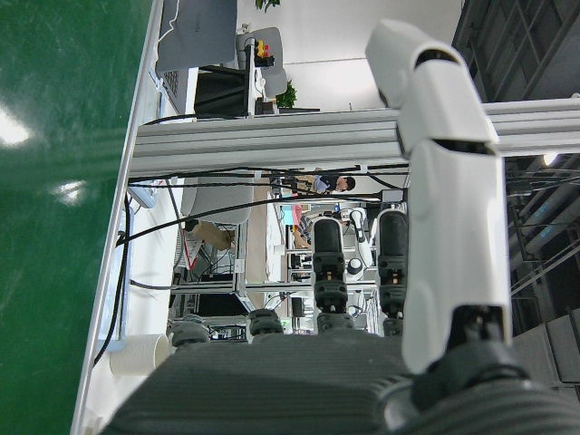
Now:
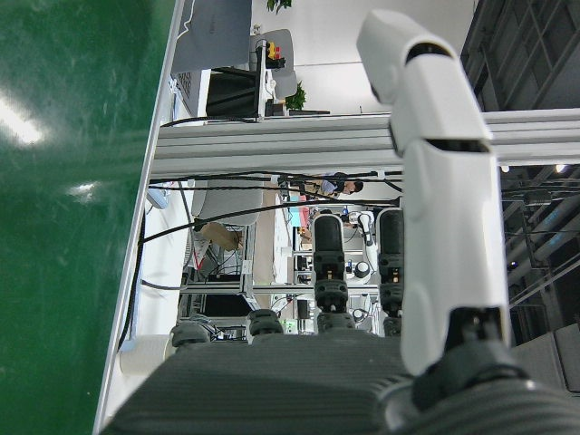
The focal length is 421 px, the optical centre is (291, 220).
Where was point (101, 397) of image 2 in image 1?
[80, 393]
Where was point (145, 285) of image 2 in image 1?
[134, 284]
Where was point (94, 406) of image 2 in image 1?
[73, 402]
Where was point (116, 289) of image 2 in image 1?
[94, 285]
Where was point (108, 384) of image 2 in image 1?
[87, 380]
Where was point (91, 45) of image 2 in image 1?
[61, 41]
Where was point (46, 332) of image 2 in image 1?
[19, 327]
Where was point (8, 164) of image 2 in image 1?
out of view
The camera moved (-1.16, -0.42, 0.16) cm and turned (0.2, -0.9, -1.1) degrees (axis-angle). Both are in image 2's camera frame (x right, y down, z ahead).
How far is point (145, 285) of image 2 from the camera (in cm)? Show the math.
Match in image 1: (134, 284)
Lens distortion: small
With the camera's turn undone = (134, 284) rotated by (-0.2, 0.9, 1.1) degrees = (140, 282)
Shift in x = 140 - 145 = -5 px, too small to triangulate
Depth: about 96.7 cm
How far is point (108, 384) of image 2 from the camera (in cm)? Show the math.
Match in image 1: (87, 380)
Lens distortion: small
With the camera's turn undone = (87, 380) rotated by (-0.2, 0.9, 1.1) degrees = (92, 377)
Shift in x = 92 - 108 = -16 px
Pixels from centre = 92 - 291 = -199 px
Depth = (focal length * move right - pixels from centre * move ahead) / shift = (421 * (-1.16) - (-199) * 0.16) / (-16) = (-488.36 - (-31.84)) / (-16) = -456.52 / (-16) = 28.5 cm
